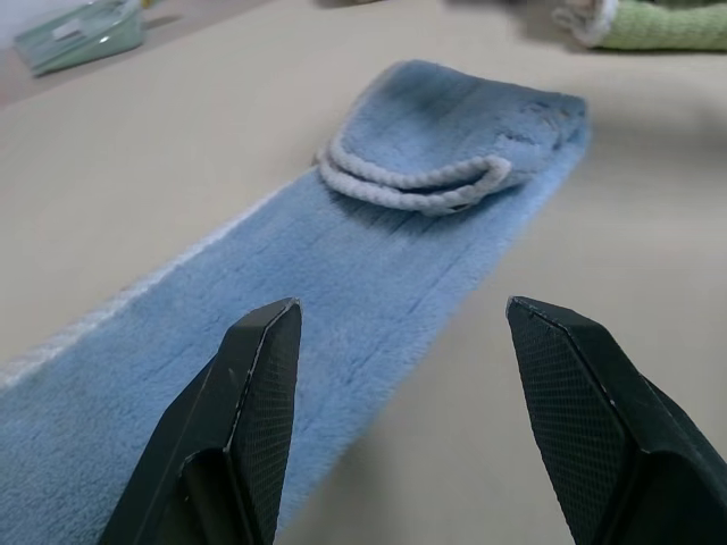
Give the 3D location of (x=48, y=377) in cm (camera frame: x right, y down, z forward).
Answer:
(-11.1, 3.6, 15.7)

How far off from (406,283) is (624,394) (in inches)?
4.54

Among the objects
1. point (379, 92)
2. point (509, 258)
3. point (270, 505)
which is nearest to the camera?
point (270, 505)

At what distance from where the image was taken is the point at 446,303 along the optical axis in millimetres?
170

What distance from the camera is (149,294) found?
0.185 meters

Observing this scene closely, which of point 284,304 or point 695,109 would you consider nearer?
point 284,304

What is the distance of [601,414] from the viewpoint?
0.213 ft

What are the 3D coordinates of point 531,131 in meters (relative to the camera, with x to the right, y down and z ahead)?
(0.083, -0.072, 0.223)

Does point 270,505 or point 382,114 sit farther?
point 382,114

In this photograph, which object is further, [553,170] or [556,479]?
[553,170]

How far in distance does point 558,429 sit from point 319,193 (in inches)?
6.58

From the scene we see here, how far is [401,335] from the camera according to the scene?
0.517ft

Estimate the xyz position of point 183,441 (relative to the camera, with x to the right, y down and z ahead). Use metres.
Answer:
(-0.024, 0.022, 0.060)

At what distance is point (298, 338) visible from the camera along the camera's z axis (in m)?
0.109

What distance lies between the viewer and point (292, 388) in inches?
3.78

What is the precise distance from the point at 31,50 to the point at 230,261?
478mm

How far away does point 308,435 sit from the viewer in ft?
0.434

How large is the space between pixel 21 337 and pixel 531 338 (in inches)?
7.53

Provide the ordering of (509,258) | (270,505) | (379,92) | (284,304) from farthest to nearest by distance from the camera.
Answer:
(379,92) > (509,258) > (284,304) > (270,505)

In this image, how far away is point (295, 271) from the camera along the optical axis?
18.4 centimetres

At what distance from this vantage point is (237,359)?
0.072 meters

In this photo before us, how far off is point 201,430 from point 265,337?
2.0cm
